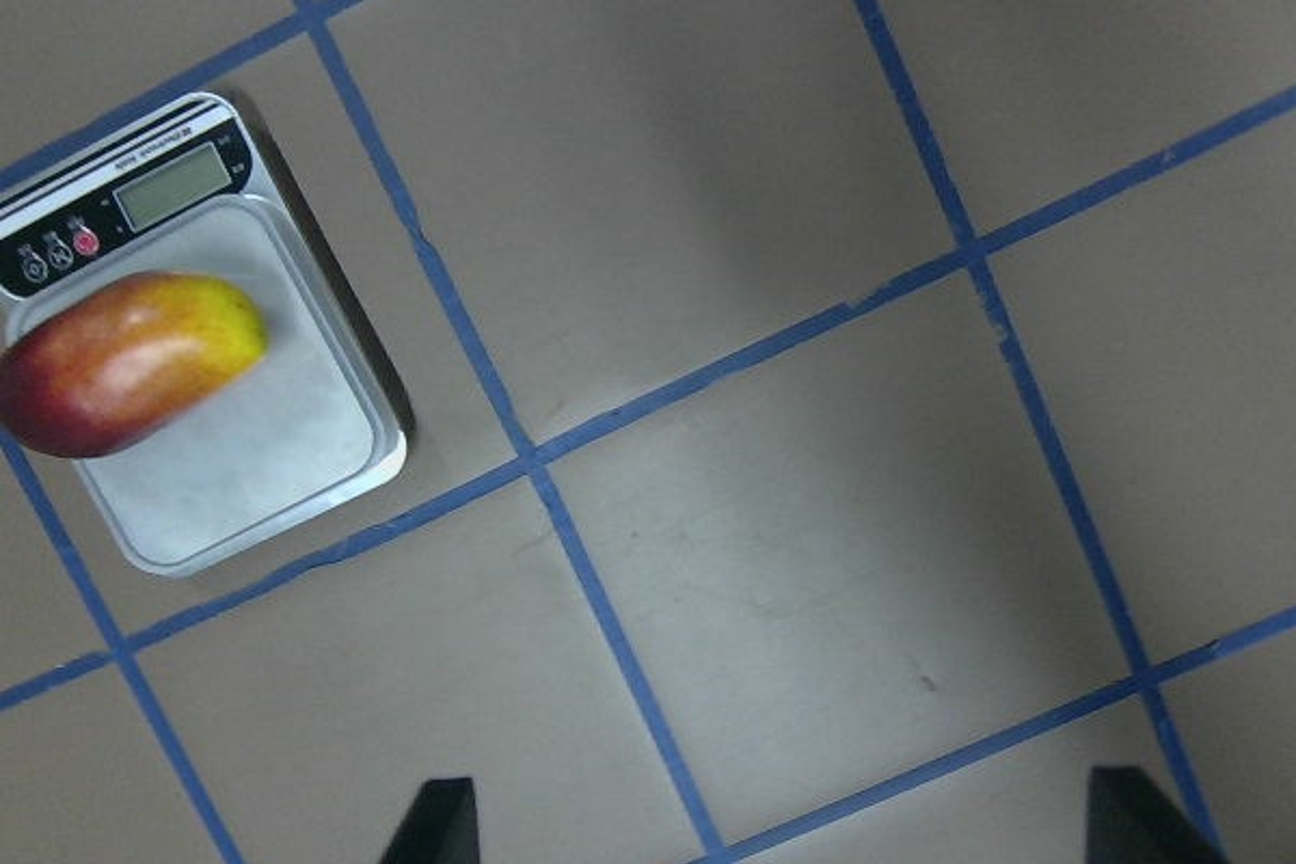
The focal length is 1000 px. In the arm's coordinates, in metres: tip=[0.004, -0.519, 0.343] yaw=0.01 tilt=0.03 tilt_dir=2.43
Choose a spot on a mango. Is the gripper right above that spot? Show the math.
Mango: pixel (160, 340)
Going straight down, the gripper lands at: (740, 483)
Error right in the picture ≈ -0.243 m
Error up in the picture ≈ 0.077 m
Picture right, in the arm's axes = (cos(yaw), sin(yaw)) = (cos(0.01), sin(0.01)) = (1.000, 0.010)
Picture up, in the arm's axes = (-sin(yaw), cos(yaw)) = (-0.010, 1.000)
Move = error right × picture right + error up × picture up = -0.243 × (1.000, 0.010) + 0.077 × (-0.010, 1.000) = (-0.244, 0.075) m
Goal = tip + move = (0.004, -0.519) + (-0.244, 0.075) = (-0.240, -0.444) m
Length of the move = √((-0.244)² + 0.075²) = 0.255 m
Lined up (within 0.02 m)? 0.255 ≥ 0.02, so no
